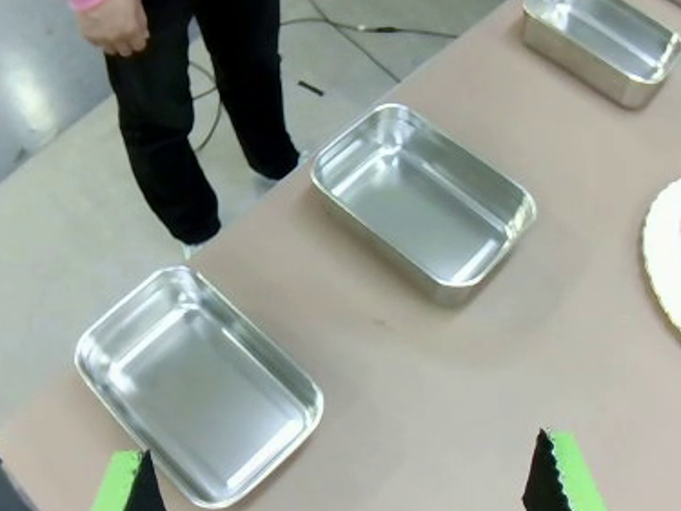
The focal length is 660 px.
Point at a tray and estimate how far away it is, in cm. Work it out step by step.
Pixel: (204, 391)
Edge pixels: (137, 440), (257, 329)
Span in the image = √((257 − 137)² + (440 − 329)²) = 163 px
True span ≈ 13.0 cm
Distance = focal length × true span / span in the image = 660 × 13.0 / 163 = 52.6 cm
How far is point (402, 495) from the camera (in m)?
0.50
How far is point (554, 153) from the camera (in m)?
0.64
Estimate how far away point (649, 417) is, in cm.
51.0
